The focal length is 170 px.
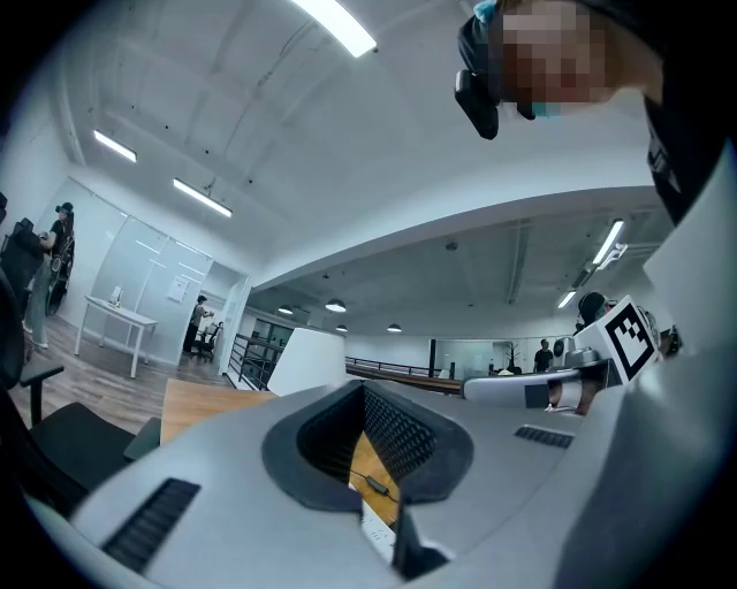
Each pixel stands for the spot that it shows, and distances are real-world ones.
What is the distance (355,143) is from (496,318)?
570.0 centimetres

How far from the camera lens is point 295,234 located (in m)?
3.264

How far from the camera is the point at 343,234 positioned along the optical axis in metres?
2.070

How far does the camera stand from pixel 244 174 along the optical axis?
249.5 centimetres

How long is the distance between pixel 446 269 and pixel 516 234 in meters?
1.605

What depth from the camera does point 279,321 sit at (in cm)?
591.5

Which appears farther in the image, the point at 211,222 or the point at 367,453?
the point at 211,222

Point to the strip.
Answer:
(378, 532)

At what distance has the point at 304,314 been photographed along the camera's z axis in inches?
244.64

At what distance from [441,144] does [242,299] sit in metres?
4.716

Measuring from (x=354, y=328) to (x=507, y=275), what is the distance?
4.958 metres

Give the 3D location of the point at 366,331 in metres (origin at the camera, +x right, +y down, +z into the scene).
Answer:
(0.043, 1.305, 6.094)

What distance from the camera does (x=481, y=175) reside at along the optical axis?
115.0 centimetres

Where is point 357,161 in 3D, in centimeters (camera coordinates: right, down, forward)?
(-12.1, -204.7, 226.6)

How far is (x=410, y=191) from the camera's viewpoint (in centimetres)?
163.2

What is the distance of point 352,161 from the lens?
2276mm

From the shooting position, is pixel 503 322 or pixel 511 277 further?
pixel 503 322

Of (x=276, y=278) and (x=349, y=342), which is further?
(x=349, y=342)
